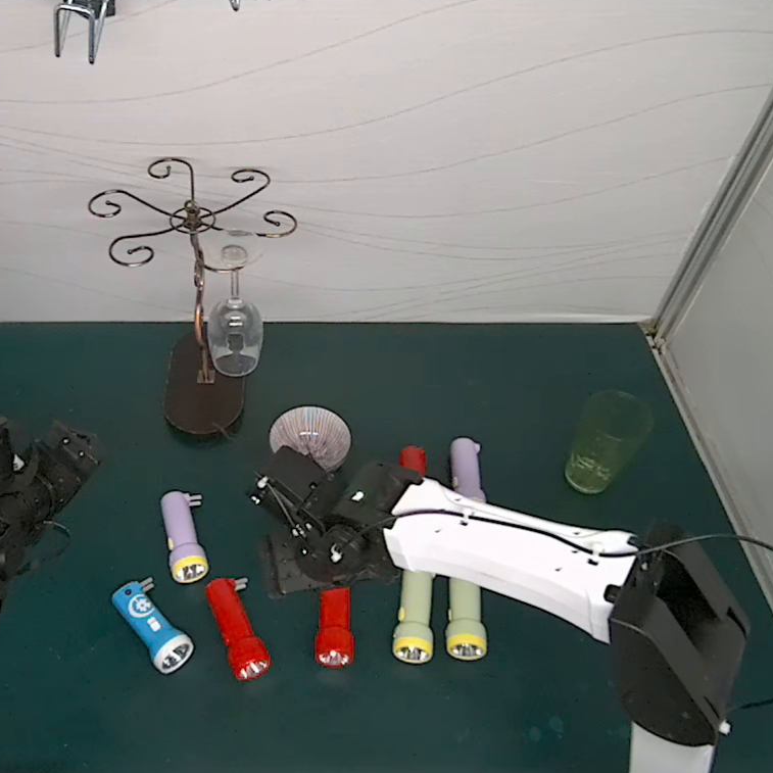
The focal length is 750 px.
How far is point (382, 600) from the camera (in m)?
0.923
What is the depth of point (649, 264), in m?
1.191
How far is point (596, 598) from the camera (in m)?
0.487
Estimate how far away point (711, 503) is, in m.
1.040
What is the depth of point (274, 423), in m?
1.049
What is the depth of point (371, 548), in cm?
60.7
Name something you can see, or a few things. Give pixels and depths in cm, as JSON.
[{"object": "blue flashlight", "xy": [167, 650], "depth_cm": 85.4}, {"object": "red flashlight", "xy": [248, 656], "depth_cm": 86.2}, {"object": "green translucent cup", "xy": [616, 420], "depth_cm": 98.4}, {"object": "dark metal cup stand", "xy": [200, 224], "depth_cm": 91.8}, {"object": "clear wine glass", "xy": [232, 324], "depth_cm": 91.2}]
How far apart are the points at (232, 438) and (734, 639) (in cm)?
71.8
